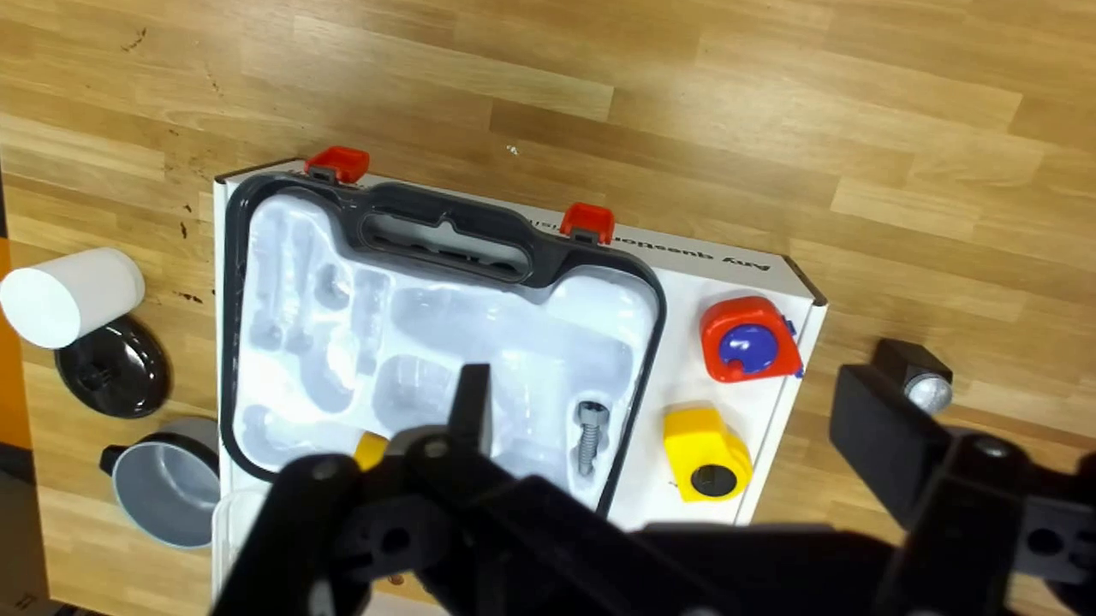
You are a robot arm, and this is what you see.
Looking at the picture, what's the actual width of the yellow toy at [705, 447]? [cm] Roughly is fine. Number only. 5
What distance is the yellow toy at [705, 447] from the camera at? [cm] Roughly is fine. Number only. 41
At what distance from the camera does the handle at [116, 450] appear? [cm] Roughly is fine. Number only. 67
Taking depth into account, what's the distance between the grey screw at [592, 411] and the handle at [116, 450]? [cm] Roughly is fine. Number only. 57
